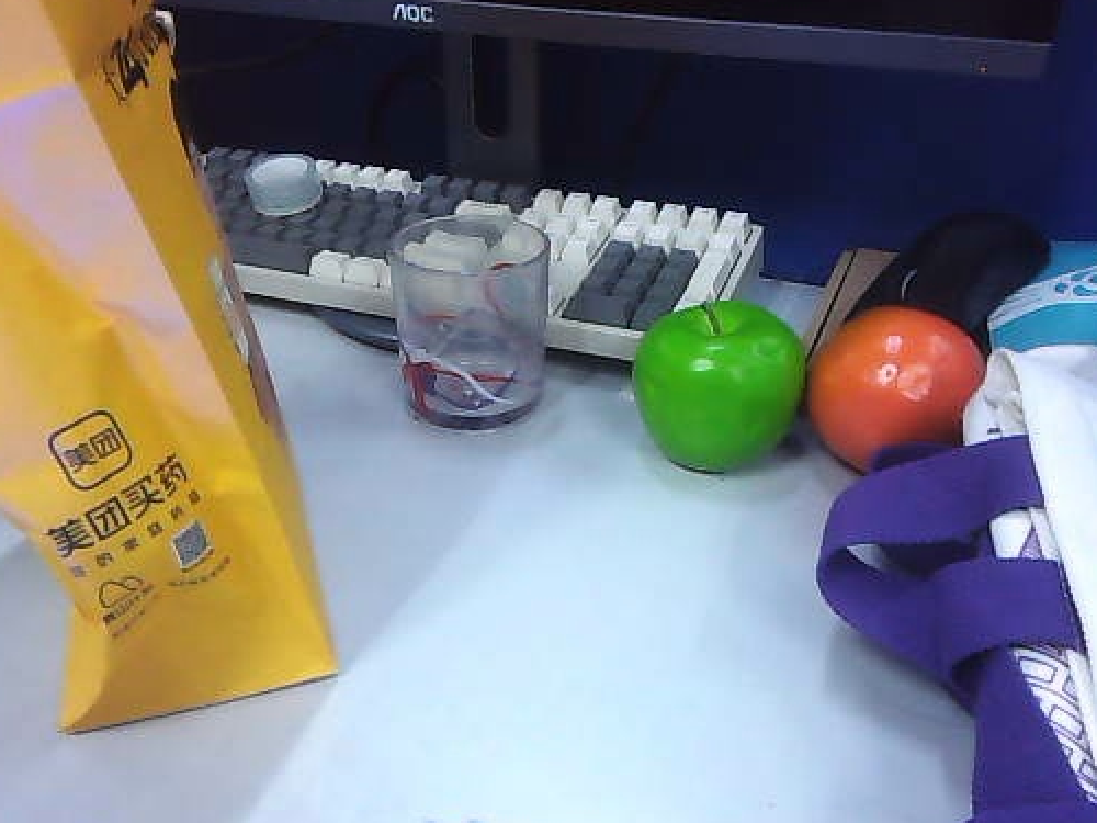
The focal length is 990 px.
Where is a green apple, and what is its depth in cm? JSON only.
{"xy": [718, 369], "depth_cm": 44.5}
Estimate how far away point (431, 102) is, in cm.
70.1
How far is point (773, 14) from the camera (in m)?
0.467
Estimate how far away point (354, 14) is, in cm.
53.9
